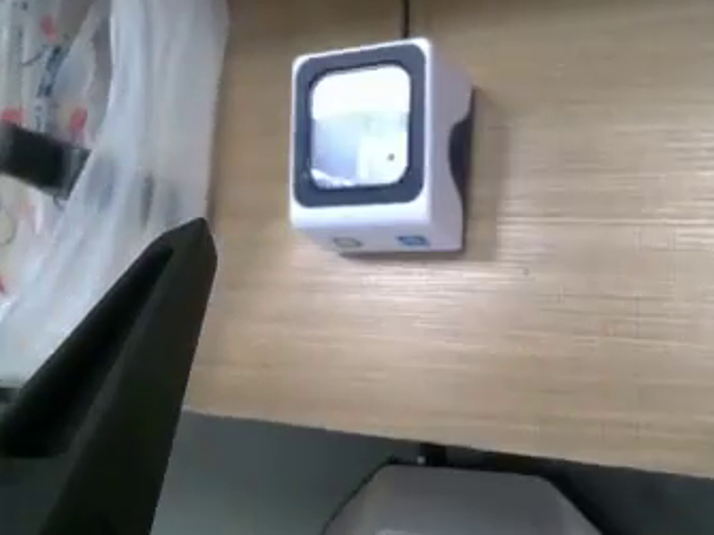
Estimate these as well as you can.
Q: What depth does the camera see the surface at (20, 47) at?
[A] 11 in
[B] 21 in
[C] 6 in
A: [B] 21 in
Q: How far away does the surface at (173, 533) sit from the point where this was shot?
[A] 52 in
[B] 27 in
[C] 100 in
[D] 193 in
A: [A] 52 in
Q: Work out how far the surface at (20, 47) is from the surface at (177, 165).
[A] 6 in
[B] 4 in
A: [A] 6 in
